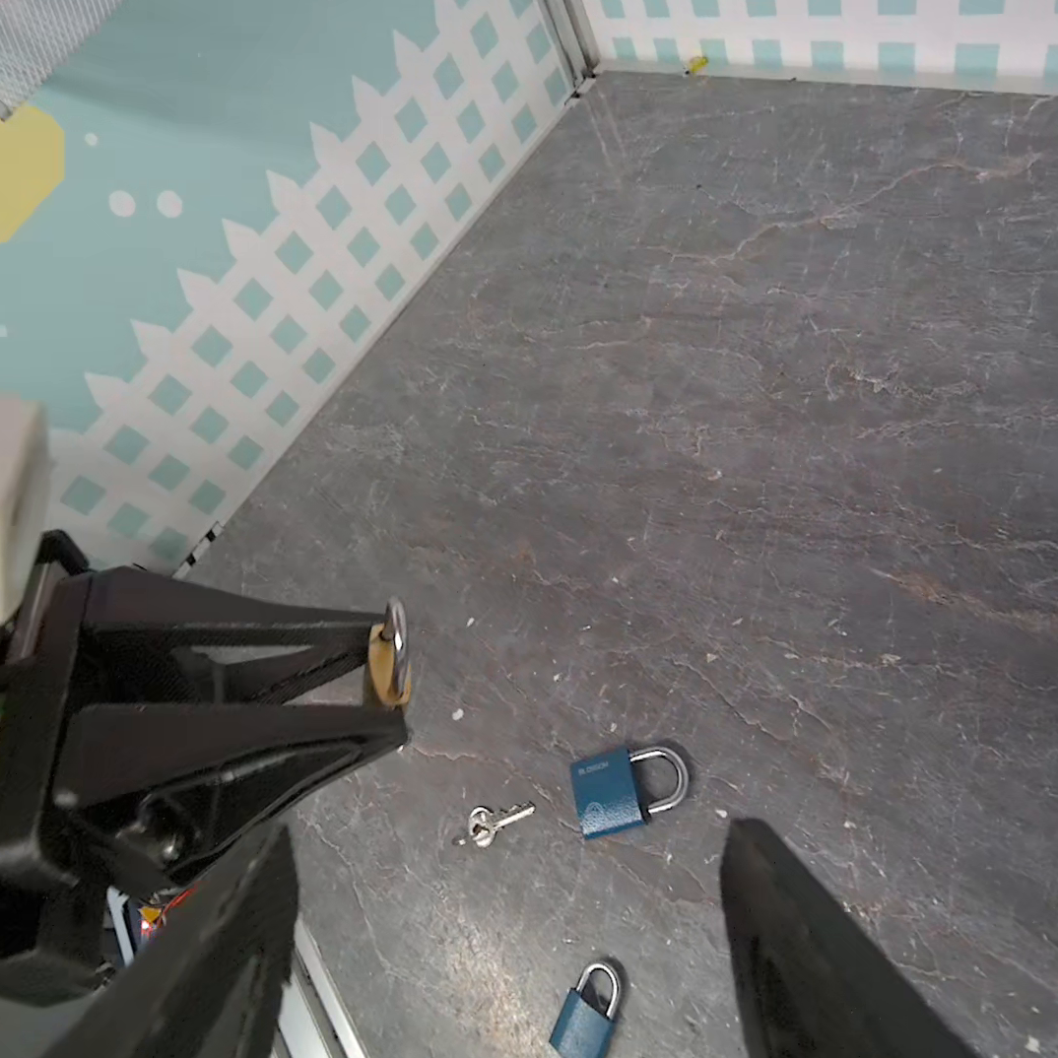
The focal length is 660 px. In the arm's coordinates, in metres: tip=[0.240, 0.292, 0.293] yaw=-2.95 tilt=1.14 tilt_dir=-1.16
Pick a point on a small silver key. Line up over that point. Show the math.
Small silver key: at (482, 824)
Where the gripper would land: (778, 957)
Gap right in the picture ≈ -0.152 m
Gap up in the picture ≈ 0.066 m
Picture right, in the arm's axes = (cos(yaw), sin(yaw)) = (cos(-2.95), sin(-2.95)) = (-0.982, -0.190)
Picture up, in the arm's axes = (-sin(yaw), cos(yaw)) = (0.190, -0.982)
Move = gap right · picture right + gap up · picture up = -0.152 · (-0.982, -0.190) + 0.066 · (0.190, -0.982) = (0.162, -0.036) m
Goal = tip + move = (0.240, 0.292) + (0.162, -0.036) = (0.402, 0.256) m
Distance to move = √(0.162² + (-0.036)²) = 0.166 m
Lined up to begin with (within 0.02 m)? 0.166 ≥ 0.02, so no
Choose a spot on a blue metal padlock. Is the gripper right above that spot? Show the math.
Blue metal padlock: at (607, 795)
Where the gripper would land: (778, 957)
Gap right in the picture ≈ -0.069 m
Gap up in the picture ≈ 0.069 m
Picture right, in the arm's axes = (cos(yaw), sin(yaw)) = (cos(-2.95), sin(-2.95)) = (-0.982, -0.190)
Picture up, in the arm's axes = (-sin(yaw), cos(yaw)) = (0.190, -0.982)
Move = gap right · picture right + gap up · picture up = -0.069 · (-0.982, -0.190) + 0.069 · (0.190, -0.982) = (0.081, -0.055) m
Goal = tip + move = (0.240, 0.292) + (0.081, -0.055) = (0.321, 0.237) m
Distance to move = √(0.081² + (-0.055)²) = 0.098 m
Lined up (within 0.02 m)? 0.098 ≥ 0.02, so no
